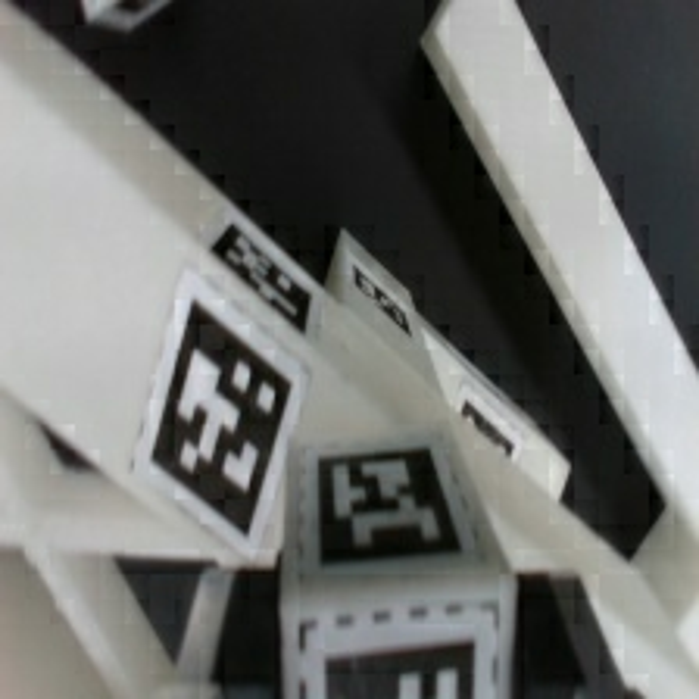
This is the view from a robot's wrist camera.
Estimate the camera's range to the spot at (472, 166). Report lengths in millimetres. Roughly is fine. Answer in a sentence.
The photo places the spot at (472, 166) at a depth of 188 mm.

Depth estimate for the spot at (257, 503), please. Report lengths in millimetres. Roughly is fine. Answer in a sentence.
By my estimate, the spot at (257, 503) is 114 mm from the camera.

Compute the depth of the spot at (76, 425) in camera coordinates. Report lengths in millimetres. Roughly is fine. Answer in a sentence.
Seen from the camera, the spot at (76, 425) lies at a depth of 112 mm.

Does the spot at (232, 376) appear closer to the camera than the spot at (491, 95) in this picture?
Yep

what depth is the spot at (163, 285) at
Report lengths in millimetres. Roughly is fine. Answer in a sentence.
Looking through the camera, the spot at (163, 285) is about 108 mm away.

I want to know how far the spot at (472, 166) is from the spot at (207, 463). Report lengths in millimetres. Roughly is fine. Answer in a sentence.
distance from the spot at (472, 166) to the spot at (207, 463) is roughly 121 mm

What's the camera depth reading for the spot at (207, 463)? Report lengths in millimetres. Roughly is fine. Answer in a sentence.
In this image, the depth of the spot at (207, 463) is roughly 113 mm.

